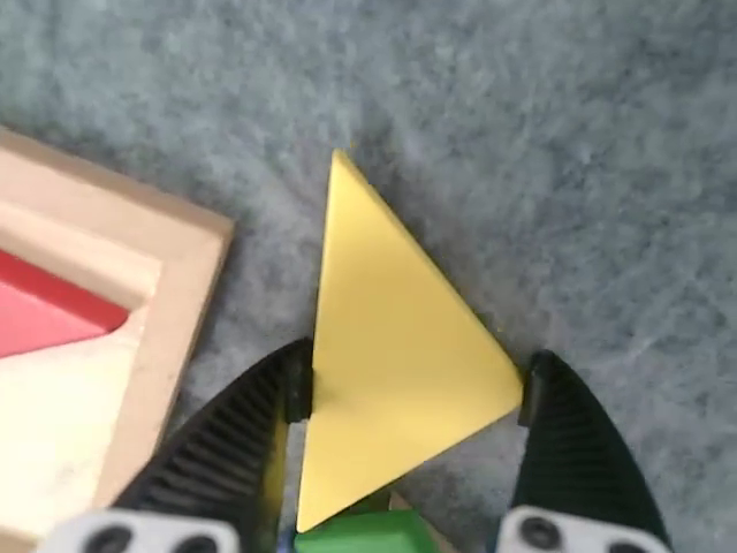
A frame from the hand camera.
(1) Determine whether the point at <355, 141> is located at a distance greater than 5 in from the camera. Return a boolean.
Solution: False
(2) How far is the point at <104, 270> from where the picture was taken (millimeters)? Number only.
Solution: 112
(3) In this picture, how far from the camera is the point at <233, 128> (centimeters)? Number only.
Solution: 10.0
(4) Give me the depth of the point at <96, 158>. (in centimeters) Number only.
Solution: 10.3
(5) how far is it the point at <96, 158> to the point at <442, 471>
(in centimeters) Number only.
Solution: 10.9
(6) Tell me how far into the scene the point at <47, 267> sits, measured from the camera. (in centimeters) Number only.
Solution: 11.0
